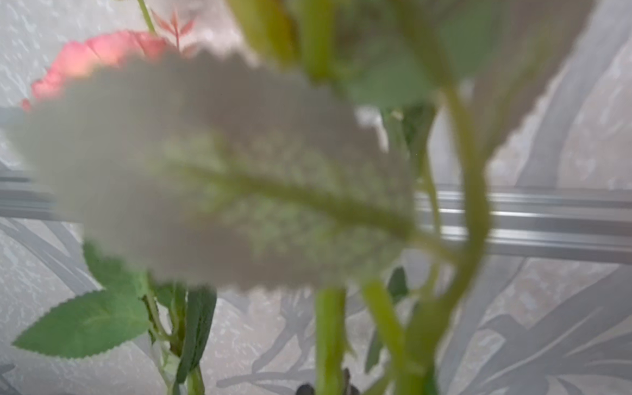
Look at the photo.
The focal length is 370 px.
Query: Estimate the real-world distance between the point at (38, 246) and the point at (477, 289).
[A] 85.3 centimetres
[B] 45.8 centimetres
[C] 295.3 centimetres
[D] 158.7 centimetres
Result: B
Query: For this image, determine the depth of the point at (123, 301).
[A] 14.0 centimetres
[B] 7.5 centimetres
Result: A
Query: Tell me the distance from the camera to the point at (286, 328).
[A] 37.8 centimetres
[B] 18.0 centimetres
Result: A
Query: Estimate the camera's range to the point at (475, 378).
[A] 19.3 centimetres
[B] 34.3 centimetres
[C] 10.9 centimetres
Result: B
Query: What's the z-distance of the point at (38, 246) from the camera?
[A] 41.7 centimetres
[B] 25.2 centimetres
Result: A
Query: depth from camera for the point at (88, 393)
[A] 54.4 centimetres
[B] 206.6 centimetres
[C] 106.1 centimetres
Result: A
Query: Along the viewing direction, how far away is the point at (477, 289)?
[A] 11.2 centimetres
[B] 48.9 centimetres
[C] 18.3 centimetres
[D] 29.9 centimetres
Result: D
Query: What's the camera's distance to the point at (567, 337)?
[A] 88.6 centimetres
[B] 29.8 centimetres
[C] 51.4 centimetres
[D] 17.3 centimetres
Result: B
